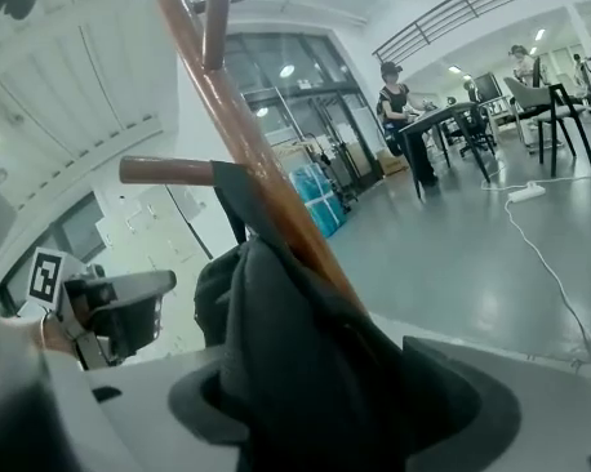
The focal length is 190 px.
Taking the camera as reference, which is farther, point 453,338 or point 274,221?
point 453,338

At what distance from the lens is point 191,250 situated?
2108mm

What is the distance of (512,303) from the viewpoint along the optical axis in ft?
1.189

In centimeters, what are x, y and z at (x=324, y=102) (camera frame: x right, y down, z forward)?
(53.3, -299.4, 386.3)

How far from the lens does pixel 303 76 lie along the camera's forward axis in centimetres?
378.6

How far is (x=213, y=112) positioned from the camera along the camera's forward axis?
14.1cm

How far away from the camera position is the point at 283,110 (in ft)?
11.379

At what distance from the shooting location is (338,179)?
3.838m

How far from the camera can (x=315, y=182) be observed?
2.271 m

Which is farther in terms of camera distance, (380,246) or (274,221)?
(380,246)

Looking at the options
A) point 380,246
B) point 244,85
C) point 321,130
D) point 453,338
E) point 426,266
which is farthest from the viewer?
point 321,130

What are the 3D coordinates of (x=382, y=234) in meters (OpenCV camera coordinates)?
(0.723, -0.020, 1.511)

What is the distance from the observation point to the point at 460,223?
3.069ft

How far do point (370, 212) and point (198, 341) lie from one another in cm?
258.9

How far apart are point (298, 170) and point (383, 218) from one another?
111.1 centimetres

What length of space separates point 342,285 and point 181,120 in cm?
332.8

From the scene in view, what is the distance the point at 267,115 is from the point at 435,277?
3.791 meters
